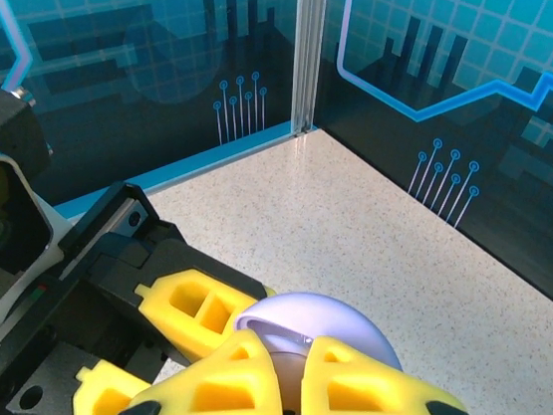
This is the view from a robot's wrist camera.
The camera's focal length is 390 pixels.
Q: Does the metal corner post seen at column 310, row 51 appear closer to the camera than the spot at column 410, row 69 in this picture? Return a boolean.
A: False
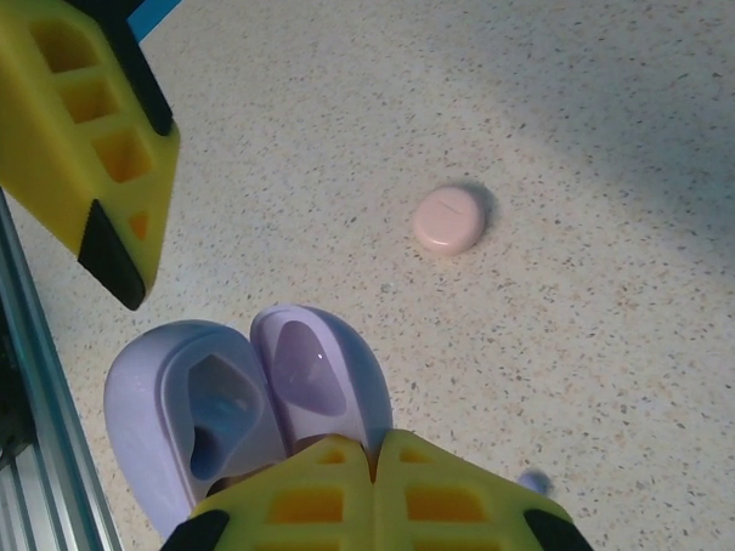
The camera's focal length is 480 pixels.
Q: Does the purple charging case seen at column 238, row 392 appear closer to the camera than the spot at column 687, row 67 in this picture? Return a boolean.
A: True
